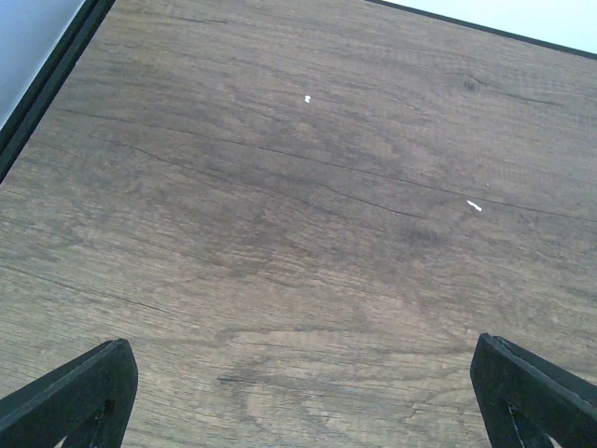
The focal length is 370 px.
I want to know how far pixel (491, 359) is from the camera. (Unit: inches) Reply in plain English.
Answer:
From where the picture was taken, pixel (491, 359) is about 3.4 inches away.
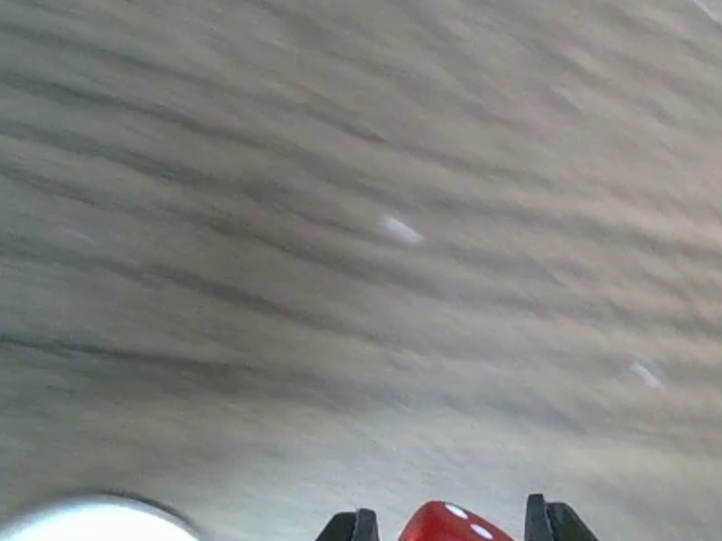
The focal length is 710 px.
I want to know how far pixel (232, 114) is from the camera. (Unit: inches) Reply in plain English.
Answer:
From where the picture was taken, pixel (232, 114) is about 5.5 inches away.
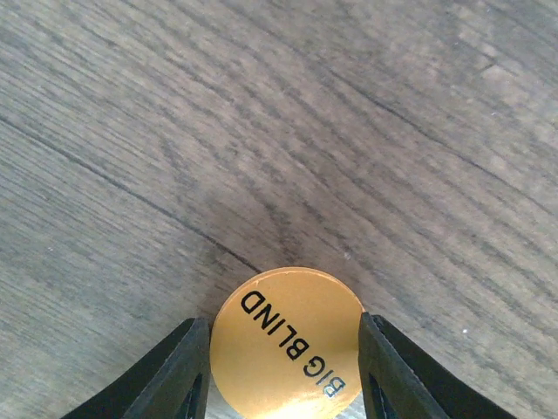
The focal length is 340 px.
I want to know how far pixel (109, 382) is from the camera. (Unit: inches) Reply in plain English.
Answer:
From where the picture was taken, pixel (109, 382) is about 3.8 inches away.
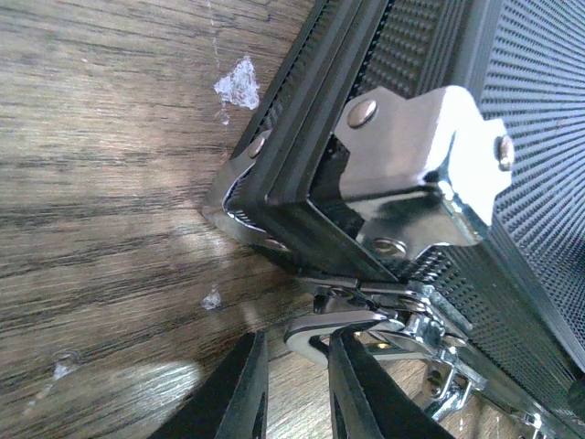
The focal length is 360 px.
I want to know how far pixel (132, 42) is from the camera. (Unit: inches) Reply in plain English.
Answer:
From where the picture was taken, pixel (132, 42) is about 3.2 inches away.
